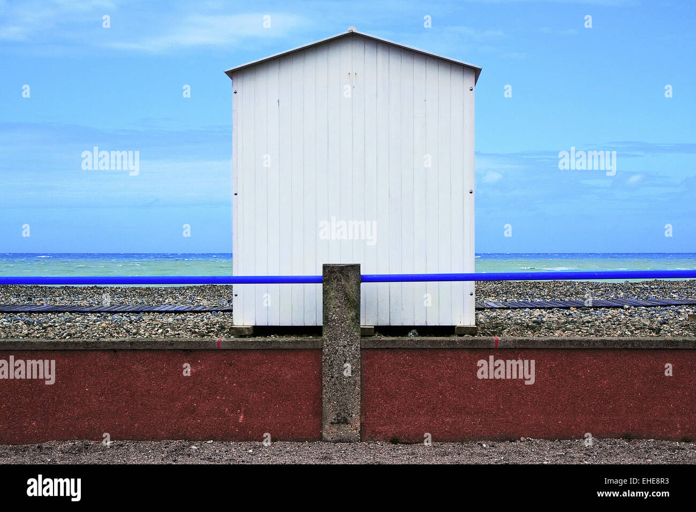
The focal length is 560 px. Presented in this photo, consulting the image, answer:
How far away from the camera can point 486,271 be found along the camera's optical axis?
4322 centimetres

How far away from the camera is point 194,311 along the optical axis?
11.5 meters

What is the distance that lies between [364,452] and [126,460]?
5.89 ft

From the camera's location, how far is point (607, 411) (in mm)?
4488

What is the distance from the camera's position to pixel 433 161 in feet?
19.9

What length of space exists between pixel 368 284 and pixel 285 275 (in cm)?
90

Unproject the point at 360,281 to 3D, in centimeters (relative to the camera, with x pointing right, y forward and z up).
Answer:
(10, 453, -20)

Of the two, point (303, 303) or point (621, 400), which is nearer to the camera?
point (621, 400)

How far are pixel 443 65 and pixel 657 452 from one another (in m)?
4.26

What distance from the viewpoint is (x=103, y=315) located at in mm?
11164

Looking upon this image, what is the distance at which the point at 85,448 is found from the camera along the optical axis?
4.45 meters

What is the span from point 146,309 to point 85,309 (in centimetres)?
122

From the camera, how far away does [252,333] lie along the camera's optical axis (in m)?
6.12

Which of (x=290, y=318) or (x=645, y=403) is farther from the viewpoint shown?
(x=290, y=318)

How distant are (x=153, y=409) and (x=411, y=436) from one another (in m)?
2.07

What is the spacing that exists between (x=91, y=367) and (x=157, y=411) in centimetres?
63

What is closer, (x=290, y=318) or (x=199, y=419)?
(x=199, y=419)

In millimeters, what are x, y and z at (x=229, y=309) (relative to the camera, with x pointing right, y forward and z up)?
(-2342, 11188, -1067)

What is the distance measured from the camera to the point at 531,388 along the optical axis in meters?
4.48

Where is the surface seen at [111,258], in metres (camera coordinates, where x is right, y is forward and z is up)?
(-27.78, 66.12, -0.35)
